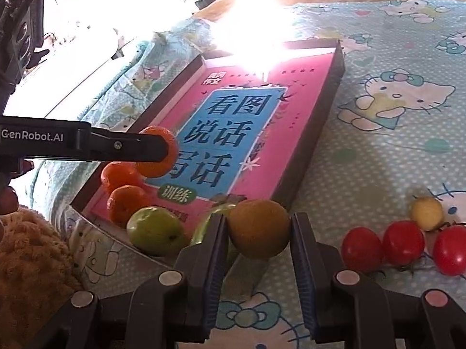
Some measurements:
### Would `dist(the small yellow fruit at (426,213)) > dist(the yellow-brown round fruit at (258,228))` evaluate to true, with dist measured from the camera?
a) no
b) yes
b

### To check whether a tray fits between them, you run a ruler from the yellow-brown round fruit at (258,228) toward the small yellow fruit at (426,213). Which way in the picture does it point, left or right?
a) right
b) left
a

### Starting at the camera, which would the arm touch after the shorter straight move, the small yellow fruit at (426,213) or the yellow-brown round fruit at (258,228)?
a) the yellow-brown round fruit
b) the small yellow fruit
a

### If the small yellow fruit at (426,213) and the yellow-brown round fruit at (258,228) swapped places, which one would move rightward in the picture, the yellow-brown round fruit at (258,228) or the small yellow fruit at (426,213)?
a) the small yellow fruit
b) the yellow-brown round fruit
b

